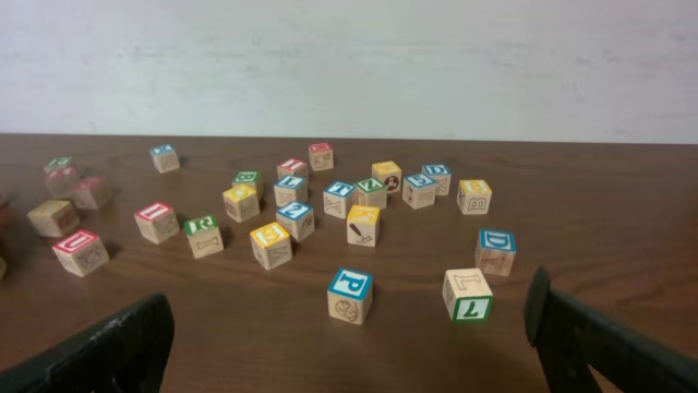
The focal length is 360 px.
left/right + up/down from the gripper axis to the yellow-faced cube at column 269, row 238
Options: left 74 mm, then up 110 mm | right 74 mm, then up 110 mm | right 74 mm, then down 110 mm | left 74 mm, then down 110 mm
left 74 mm, then down 110 mm
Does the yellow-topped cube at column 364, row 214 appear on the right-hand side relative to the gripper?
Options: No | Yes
Yes
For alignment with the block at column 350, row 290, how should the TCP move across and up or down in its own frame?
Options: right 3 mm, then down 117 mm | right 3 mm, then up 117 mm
right 3 mm, then down 117 mm
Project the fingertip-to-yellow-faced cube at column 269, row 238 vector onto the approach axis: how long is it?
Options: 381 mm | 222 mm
222 mm
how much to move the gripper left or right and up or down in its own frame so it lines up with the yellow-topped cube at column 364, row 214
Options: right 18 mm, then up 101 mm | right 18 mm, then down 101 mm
right 18 mm, then down 101 mm
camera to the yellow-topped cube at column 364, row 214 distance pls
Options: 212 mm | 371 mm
371 mm
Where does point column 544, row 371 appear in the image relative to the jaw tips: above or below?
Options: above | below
below
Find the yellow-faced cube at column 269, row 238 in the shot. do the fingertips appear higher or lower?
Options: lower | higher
lower
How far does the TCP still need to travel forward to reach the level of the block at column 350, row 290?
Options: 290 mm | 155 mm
155 mm
